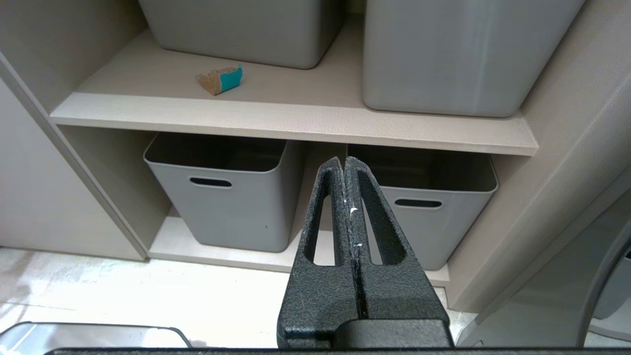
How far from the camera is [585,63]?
1.155 ft

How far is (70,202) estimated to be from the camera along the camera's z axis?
619mm

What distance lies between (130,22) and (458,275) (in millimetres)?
863

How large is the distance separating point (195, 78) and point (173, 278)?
0.488m

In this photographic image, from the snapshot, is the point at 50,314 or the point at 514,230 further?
the point at 50,314

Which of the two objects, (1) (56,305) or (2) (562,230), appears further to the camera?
(1) (56,305)

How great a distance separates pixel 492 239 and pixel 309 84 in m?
0.409

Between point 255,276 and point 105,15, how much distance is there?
2.030 ft

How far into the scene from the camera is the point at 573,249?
36.4cm

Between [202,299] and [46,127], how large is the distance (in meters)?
0.460

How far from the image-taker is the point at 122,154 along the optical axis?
0.650 m

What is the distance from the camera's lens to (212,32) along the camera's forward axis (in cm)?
55.2

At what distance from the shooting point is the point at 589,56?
348 millimetres

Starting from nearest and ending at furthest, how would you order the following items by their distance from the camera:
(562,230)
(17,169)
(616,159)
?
1. (616,159)
2. (562,230)
3. (17,169)

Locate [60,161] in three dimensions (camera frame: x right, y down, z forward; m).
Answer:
(-0.423, -0.025, 0.527)

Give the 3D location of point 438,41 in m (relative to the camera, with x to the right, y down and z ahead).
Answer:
(0.148, -0.163, 0.382)

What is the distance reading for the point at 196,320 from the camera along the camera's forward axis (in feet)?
2.298

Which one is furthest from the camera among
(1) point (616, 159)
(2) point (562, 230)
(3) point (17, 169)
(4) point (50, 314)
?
(4) point (50, 314)

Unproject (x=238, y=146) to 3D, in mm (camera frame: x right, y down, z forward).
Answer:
(-213, -84, 895)

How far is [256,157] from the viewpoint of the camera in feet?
2.923

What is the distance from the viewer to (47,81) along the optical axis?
474 millimetres

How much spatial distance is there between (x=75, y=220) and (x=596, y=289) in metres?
0.857

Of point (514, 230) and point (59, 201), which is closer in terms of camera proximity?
point (514, 230)
